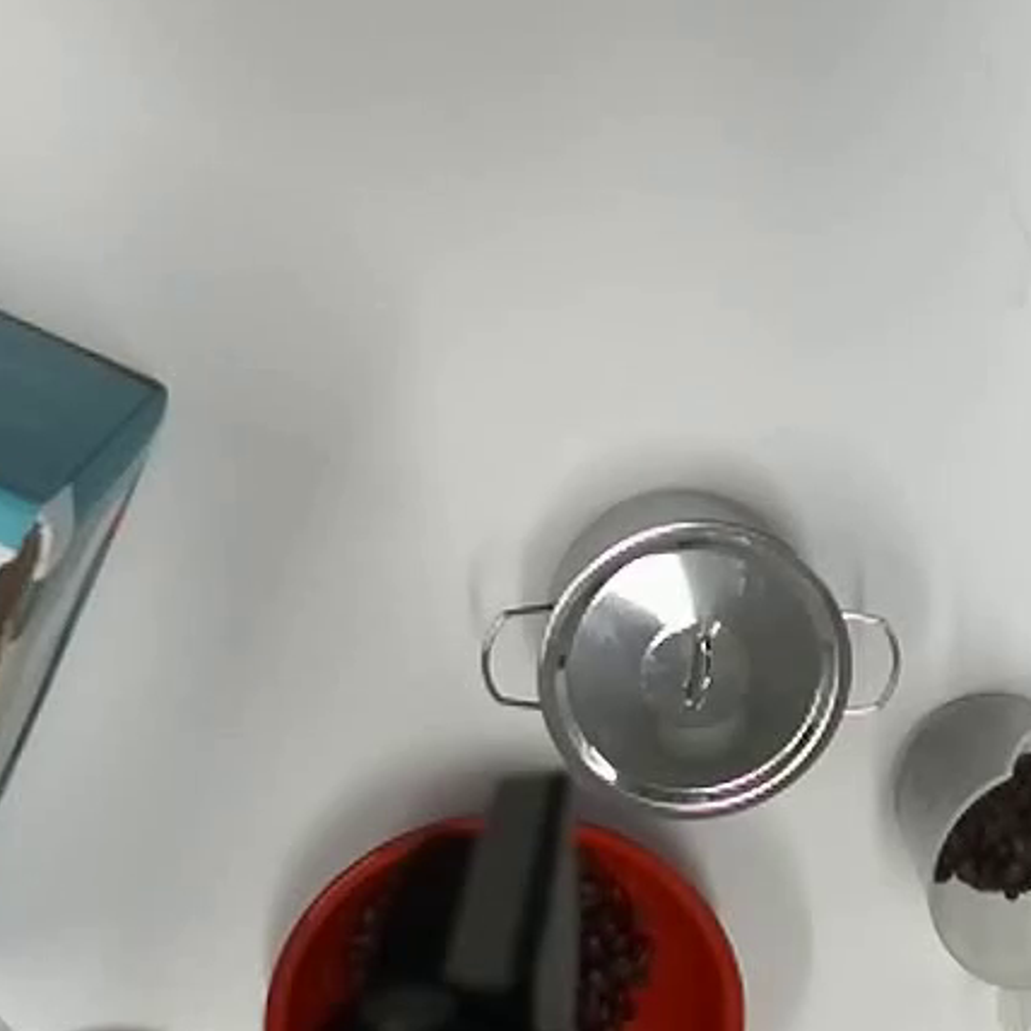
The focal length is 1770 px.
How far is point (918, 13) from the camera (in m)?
0.565
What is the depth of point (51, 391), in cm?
51.2
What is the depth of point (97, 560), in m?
0.578
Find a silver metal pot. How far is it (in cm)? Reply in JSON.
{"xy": [699, 632], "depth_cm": 57.0}
